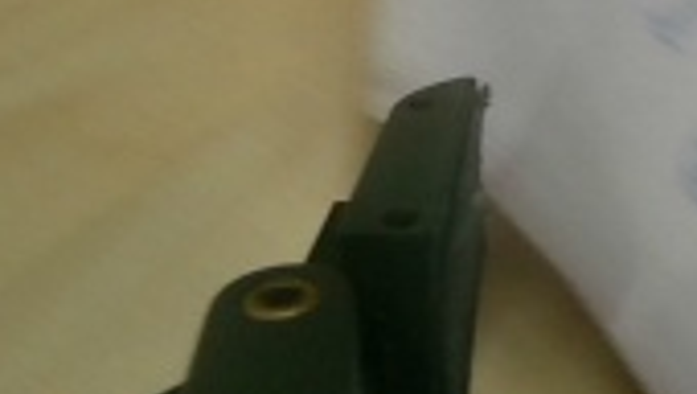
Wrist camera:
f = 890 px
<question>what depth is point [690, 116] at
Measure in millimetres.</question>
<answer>150 millimetres.</answer>
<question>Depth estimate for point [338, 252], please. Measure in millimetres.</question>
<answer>Around 76 millimetres.</answer>
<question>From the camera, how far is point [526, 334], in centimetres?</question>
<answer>13.8 centimetres, roughly.</answer>
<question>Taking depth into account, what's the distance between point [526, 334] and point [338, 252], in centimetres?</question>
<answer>That's roughly 7.0 centimetres.</answer>
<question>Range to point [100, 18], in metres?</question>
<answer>Roughly 0.153 metres.</answer>
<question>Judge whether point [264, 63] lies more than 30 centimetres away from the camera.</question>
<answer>Nope.</answer>
